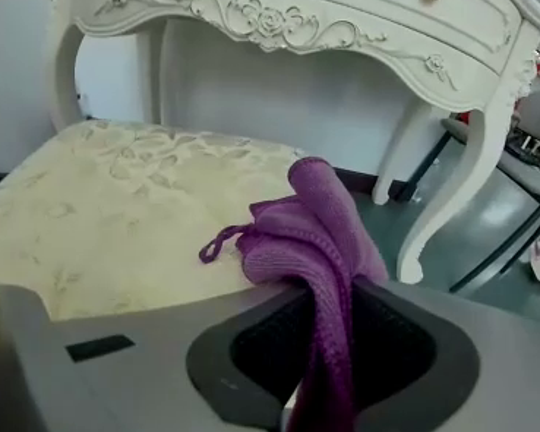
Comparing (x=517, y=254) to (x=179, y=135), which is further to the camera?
(x=517, y=254)

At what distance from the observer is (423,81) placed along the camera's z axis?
234 millimetres

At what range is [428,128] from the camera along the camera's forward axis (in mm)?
658

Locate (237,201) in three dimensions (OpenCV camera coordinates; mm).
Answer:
(-25, -11, 180)

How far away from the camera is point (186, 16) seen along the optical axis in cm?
25.9

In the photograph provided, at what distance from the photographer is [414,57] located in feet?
0.710

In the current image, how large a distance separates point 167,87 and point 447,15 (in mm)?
895

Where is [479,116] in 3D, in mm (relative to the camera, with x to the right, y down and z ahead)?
(388, -176, 264)

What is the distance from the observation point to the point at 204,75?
70.1 centimetres

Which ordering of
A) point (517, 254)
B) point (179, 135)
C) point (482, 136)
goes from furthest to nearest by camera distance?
point (517, 254), point (482, 136), point (179, 135)

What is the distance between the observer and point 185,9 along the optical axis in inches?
9.64

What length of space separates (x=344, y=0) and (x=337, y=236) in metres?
0.317

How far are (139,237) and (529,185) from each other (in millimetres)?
727

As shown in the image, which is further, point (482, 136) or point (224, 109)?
point (224, 109)

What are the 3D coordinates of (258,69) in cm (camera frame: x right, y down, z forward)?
(-6.4, -48.2, 65.4)

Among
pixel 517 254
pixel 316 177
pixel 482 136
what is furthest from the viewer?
pixel 517 254

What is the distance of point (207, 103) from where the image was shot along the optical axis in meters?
0.773

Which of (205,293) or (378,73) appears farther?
(378,73)

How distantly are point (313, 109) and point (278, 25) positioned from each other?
0.514 metres

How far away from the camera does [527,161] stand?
35.3 cm

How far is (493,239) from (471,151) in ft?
2.530

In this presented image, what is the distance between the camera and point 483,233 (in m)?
0.726

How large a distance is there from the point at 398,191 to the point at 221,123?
2.691 feet
